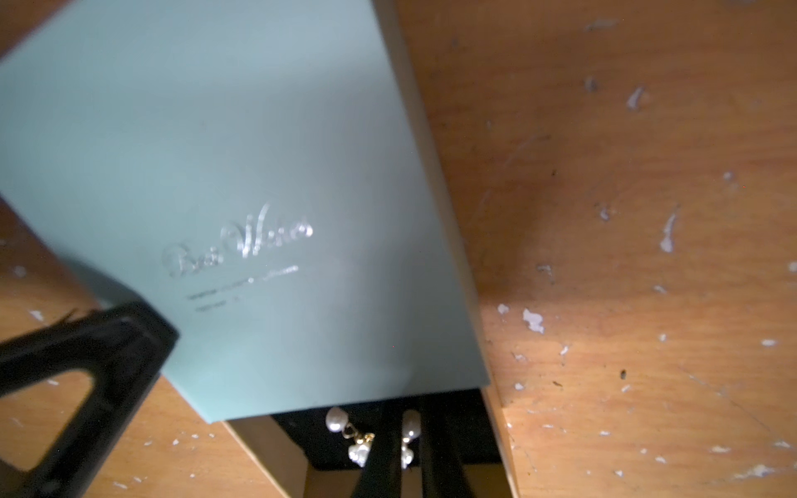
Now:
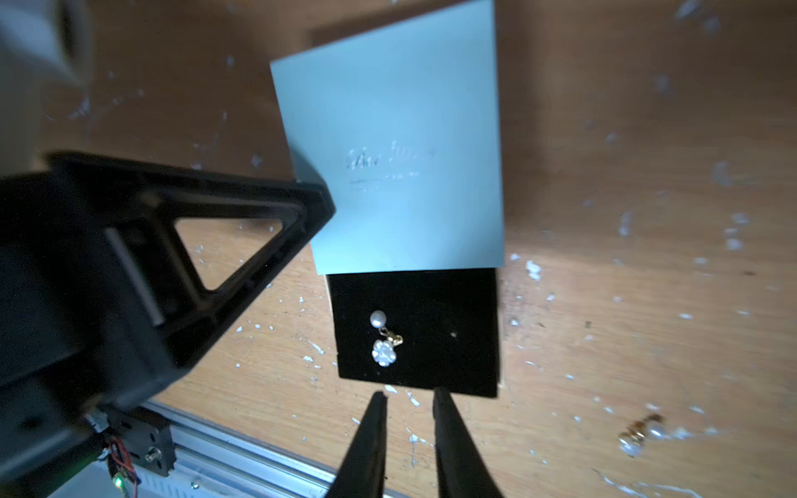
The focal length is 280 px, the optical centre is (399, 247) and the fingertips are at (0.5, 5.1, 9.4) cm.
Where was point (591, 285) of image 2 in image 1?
[623, 326]
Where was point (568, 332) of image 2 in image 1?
[595, 387]
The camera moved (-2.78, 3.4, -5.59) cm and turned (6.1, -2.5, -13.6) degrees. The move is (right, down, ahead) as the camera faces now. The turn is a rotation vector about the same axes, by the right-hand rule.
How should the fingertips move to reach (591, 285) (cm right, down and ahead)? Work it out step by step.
Same point in image 1: (623, 326)
Lens distortion: small
With the camera's turn undone = (623, 326) rotated by (-6.1, 2.5, 13.6) degrees = (624, 420)
Shift in y = 420 - 285 = 135 px
Pixels from centre = 420 - 247 = 173 px
Depth = (focal length * move down - pixels from centre * move ahead) / shift = (280 * 3.4 - 173 * (-5.59)) / 135 = (952 - (-967.07)) / 135 = 1919.07 / 135 = 14.2 cm
Right of the camera = (x - centre x) * depth / focal length = (591 - 399) * 14.2 / 280 = 9.7 cm
Down from the camera = (y - centre y) * depth / focal length = (285 - 247) * 14.2 / 280 = 1.9 cm
From the fingertips = (right, down, depth) - fingertips = (9.7, 1.9, 14.2) - (0.5, 5.1, 9.4) = (9.2, -3.2, 4.8) cm
Between the fingers? no
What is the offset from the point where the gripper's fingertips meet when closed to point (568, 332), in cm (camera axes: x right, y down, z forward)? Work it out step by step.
Same point in image 1: (595, 387)
Lens distortion: small
With the camera's turn undone = (595, 387) rotated by (-6.1, 2.5, 13.6) degrees = (582, 481)
Shift in y = 481 - 332 = 149 px
Pixels from centre = 481 - 247 = 234 px
Depth = (focal length * move down - pixels from centre * move ahead) / shift = (280 * 3.4 - 234 * (-5.59)) / 149 = (952 - (-1308.06)) / 149 = 2260.06 / 149 = 15.2 cm
Right of the camera ~ 9.2 cm
Down from the camera ~ 4.3 cm
From the fingertips = (right, down, depth) - fingertips = (9.2, 4.3, 15.2) - (0.5, 5.1, 9.4) = (8.7, -0.8, 5.8) cm
Between the fingers? no
